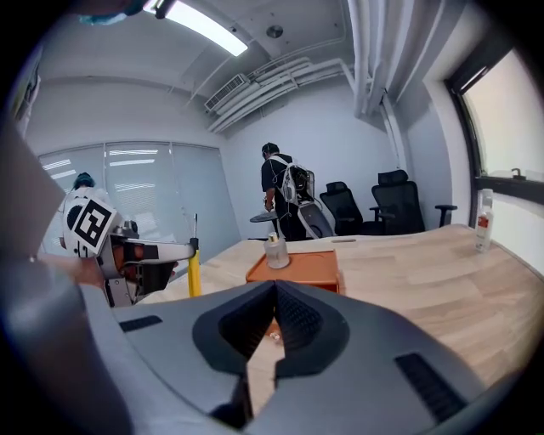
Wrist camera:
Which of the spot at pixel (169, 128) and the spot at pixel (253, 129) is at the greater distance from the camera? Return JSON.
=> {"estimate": "spot at pixel (253, 129)"}
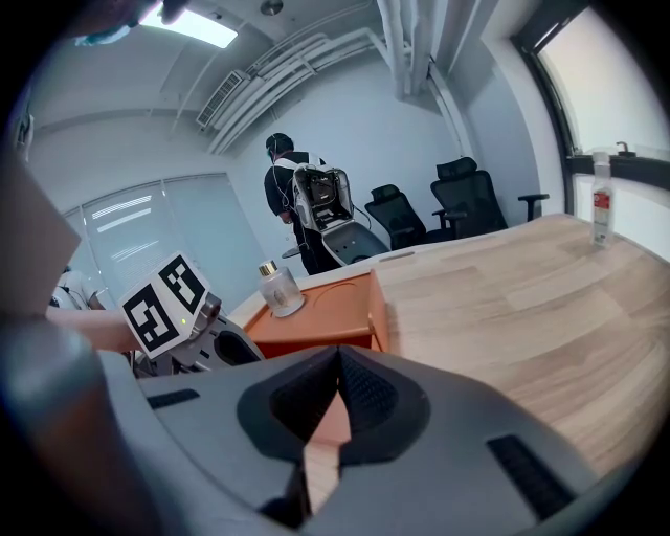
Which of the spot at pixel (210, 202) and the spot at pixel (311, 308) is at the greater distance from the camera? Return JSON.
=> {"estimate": "spot at pixel (210, 202)"}
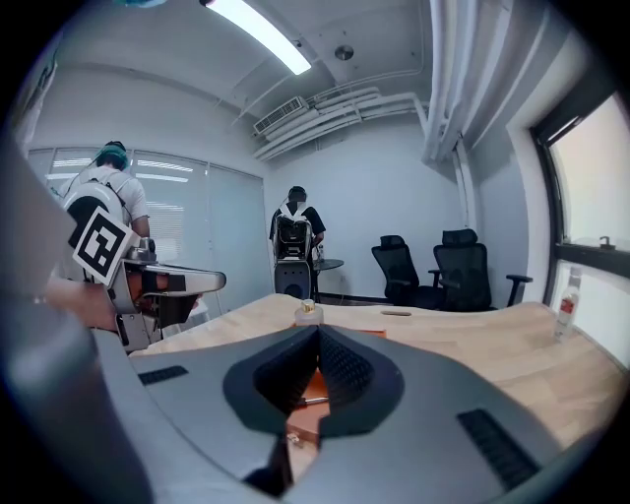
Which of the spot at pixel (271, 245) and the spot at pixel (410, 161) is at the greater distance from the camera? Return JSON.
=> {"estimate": "spot at pixel (271, 245)"}
